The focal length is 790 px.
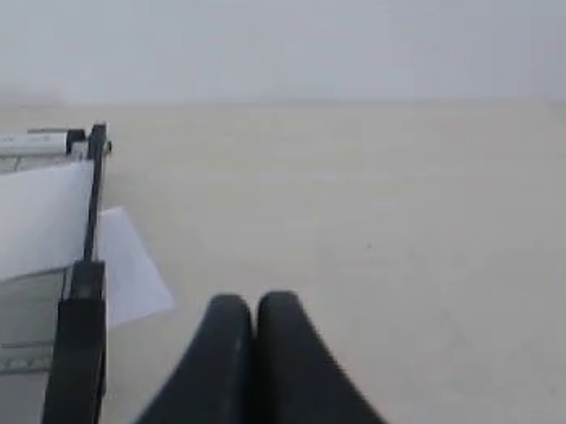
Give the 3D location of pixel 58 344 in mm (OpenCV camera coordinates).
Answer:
(-89, 52, 319)

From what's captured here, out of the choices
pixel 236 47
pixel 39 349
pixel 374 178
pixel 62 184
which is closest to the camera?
pixel 39 349

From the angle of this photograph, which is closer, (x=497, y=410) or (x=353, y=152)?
(x=497, y=410)

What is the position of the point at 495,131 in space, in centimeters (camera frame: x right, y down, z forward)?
(18.3, -7.0, 68.9)

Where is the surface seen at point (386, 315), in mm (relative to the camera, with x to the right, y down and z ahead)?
(59, 59, 468)

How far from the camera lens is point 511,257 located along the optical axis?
527mm

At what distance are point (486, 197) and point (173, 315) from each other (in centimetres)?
25.8

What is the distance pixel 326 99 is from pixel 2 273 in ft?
1.231

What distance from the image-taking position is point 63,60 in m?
0.662

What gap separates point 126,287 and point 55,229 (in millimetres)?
55

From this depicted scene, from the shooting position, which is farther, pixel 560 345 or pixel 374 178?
pixel 374 178

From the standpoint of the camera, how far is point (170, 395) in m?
0.088

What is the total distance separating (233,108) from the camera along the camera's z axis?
698 millimetres

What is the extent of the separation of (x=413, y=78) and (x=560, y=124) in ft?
0.437

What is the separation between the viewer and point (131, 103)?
27.25 inches

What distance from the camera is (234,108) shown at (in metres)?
0.698

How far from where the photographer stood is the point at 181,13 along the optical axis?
652mm

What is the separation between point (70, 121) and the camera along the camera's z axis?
0.660 meters

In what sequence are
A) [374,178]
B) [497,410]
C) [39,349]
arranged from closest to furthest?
[39,349], [497,410], [374,178]

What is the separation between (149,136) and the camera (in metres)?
0.644

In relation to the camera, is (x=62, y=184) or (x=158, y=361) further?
(x=62, y=184)

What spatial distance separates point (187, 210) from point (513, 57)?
35.0 centimetres

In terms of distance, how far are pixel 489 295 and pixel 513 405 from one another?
0.287 ft
